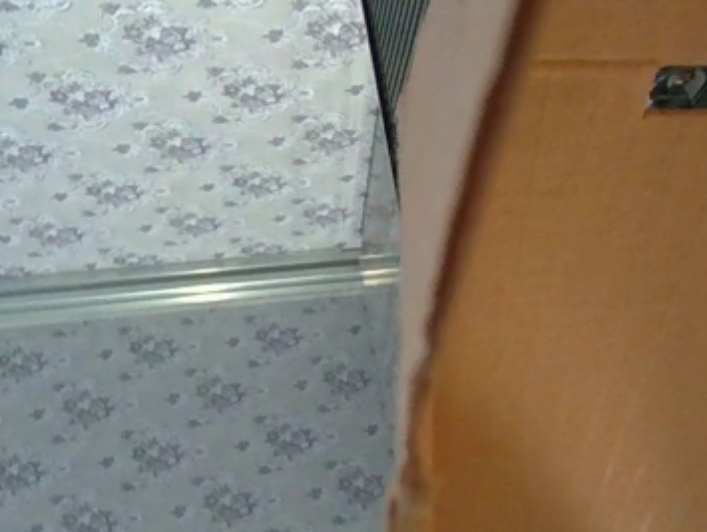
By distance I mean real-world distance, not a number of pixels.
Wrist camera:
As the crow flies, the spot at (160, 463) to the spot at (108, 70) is 37 cm.
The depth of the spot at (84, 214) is 75 cm.
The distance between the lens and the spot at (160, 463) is 75 cm.
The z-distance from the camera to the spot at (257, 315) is 85 cm.
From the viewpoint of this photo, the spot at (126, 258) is 82 cm away.
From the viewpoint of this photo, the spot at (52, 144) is 67 cm away.
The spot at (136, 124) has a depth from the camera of 66 cm.
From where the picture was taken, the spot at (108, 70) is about 61 cm away.
